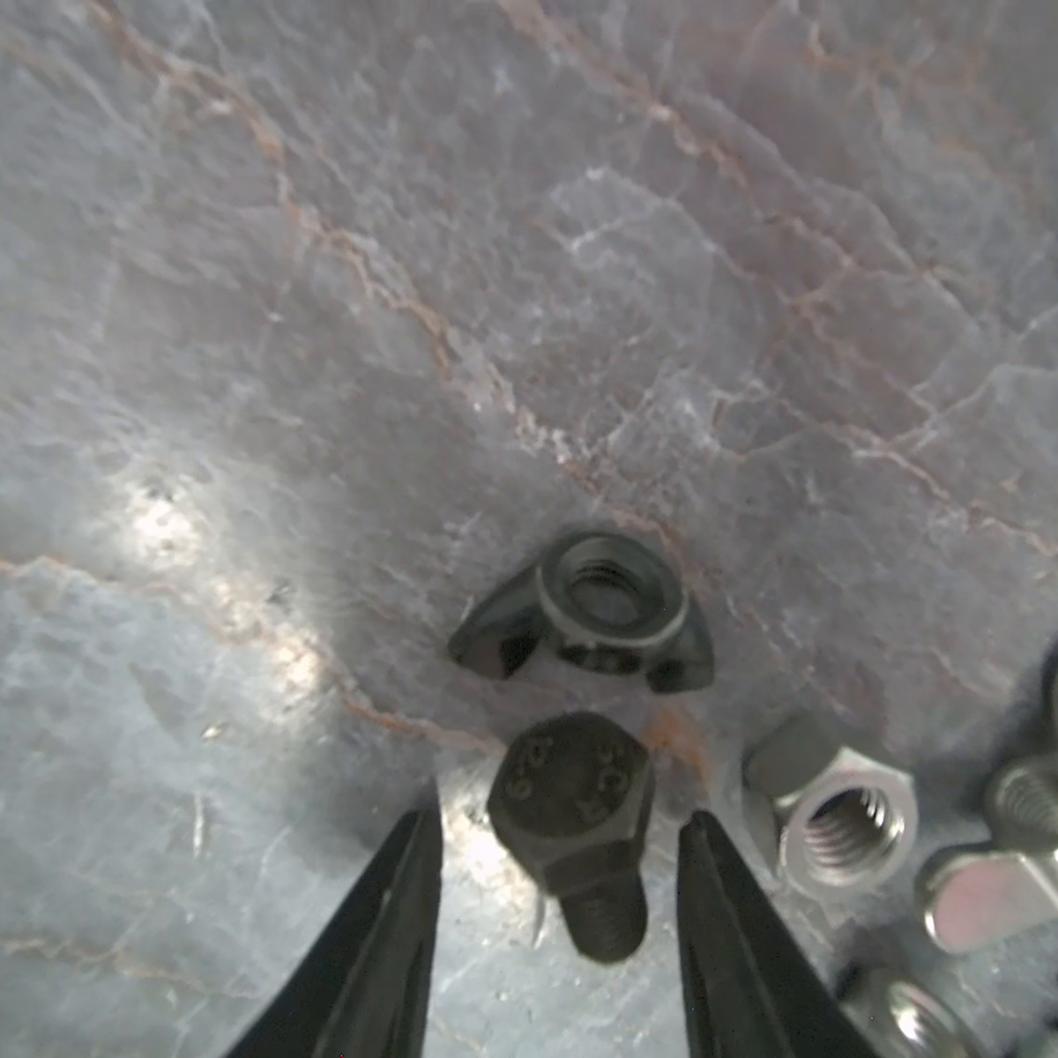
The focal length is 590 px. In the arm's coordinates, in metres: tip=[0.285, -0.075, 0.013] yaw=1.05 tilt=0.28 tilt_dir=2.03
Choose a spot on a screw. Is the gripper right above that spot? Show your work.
Screw: at (576, 838)
Spot straight below the gripper: (550, 848)
Gap right in the picture ≈ 0.001 m
Gap up in the picture ≈ 0.014 m
Picture right, in the arm's axes = (cos(yaw), sin(yaw)) = (cos(1.05), sin(1.05)) = (0.498, 0.867)
Picture up, in the arm's axes = (-sin(yaw), cos(yaw)) = (-0.867, 0.498)
Move = gap right × picture right + gap up × picture up = 0.001 × (0.498, 0.867) + 0.014 × (-0.867, 0.498) = (-0.012, 0.008) m
Target = tip + move = (0.285, -0.075) + (-0.012, 0.008) = (0.273, -0.067) m
Length of the move = √((-0.012)² + 0.008²) = 0.014 m
Lined up (within 0.02 m)? 0.014 < 0.02, so yes
